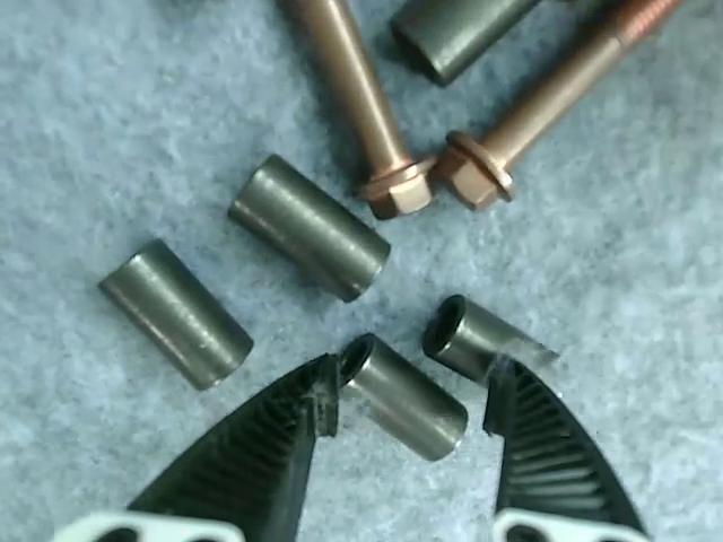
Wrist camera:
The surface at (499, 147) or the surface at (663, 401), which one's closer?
The surface at (499, 147) is closer to the camera.

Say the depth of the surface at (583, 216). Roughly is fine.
It's roughly 5 inches from the lens.

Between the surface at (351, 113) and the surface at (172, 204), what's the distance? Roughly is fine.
I'd say 2 inches.

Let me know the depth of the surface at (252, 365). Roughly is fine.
I'd estimate 5 inches.

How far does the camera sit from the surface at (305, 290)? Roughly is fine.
Somewhere near 5 inches.

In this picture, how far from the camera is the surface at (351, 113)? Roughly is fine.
The depth is 4 inches.

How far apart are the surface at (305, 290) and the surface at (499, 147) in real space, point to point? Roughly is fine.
I get 2 inches.

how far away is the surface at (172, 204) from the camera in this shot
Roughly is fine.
About 5 inches.

